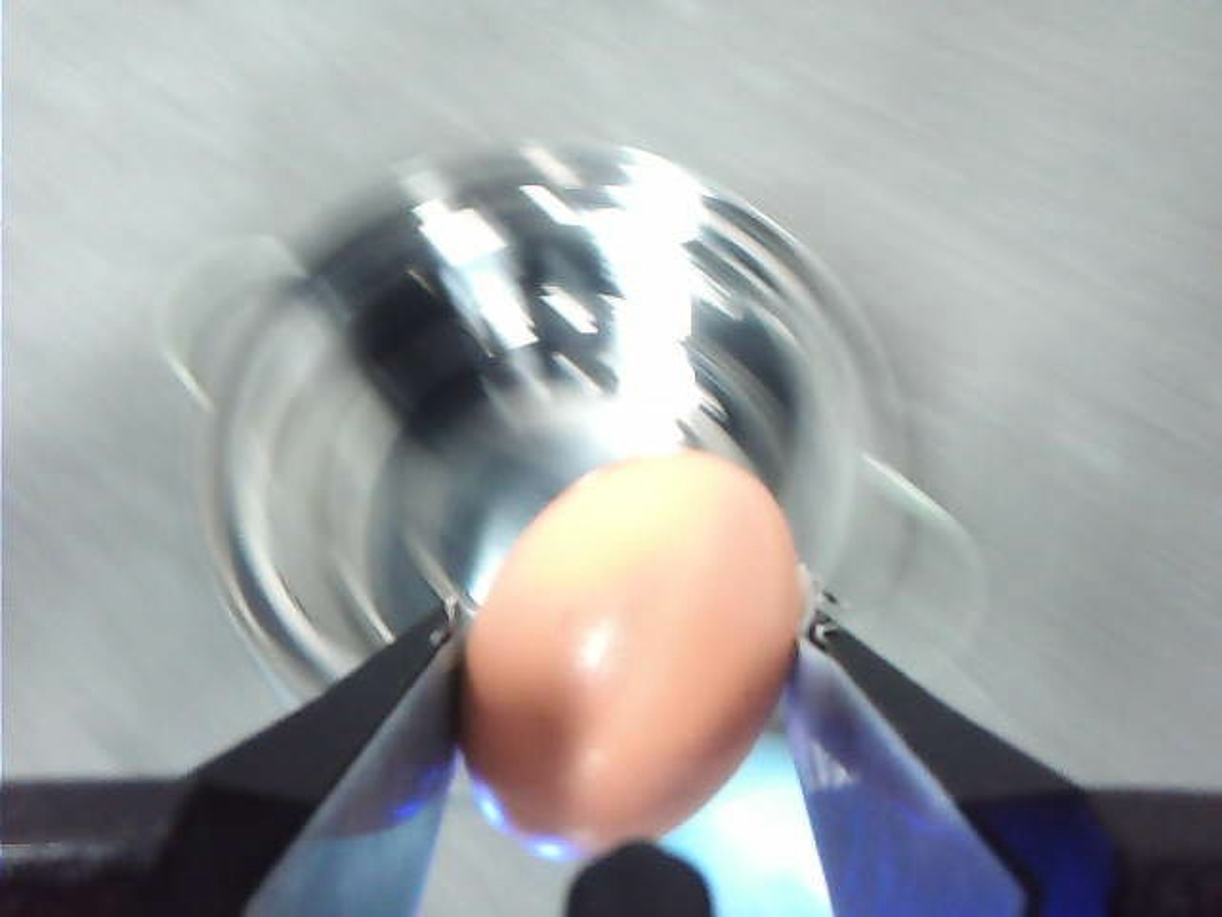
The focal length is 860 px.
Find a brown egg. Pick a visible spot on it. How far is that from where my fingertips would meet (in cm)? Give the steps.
Where the fingertips would meet: pixel (625, 622), depth ≈ 13.4 cm
Brown egg: pixel (631, 640), depth ≈ 10.3 cm
Forward = object depth − fingertip depth = 10.3 − 13.4 = -3.1 cm
Right of the fingertips ≈ 0.1 cm
Down from the fingertips ≈ -0.4 cm
Distance = √(forward² + right² + down²) = √((-3.1)² + 0.1² + (-0.4)²) = 3.1 cm
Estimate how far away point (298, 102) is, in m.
0.533
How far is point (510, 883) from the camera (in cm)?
37.3
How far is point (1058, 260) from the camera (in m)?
0.470
